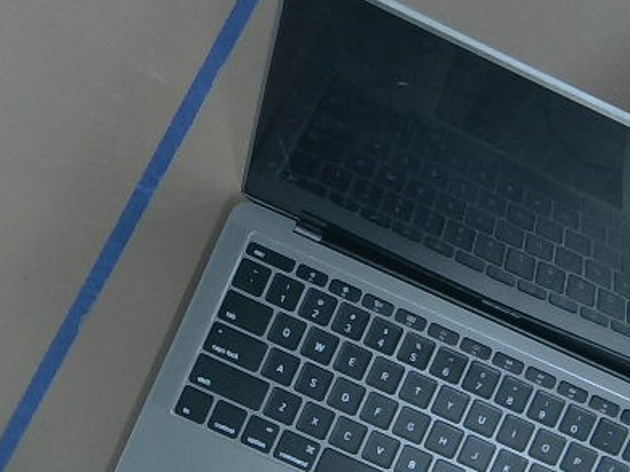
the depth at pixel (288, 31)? approx. 0.221 m
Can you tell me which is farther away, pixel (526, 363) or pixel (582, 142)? pixel (526, 363)
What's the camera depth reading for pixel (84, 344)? approx. 0.406 m
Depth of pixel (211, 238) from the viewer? approx. 0.400 m
